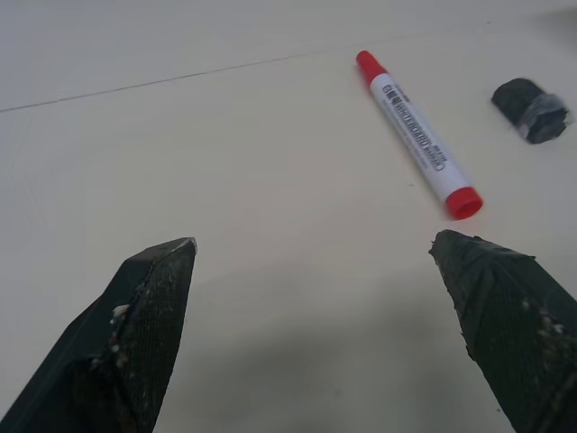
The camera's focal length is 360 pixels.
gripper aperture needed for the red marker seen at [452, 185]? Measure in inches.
I'd estimate 0.6 inches.
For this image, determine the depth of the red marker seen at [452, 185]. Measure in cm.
Its depth is about 16.1 centimeters.
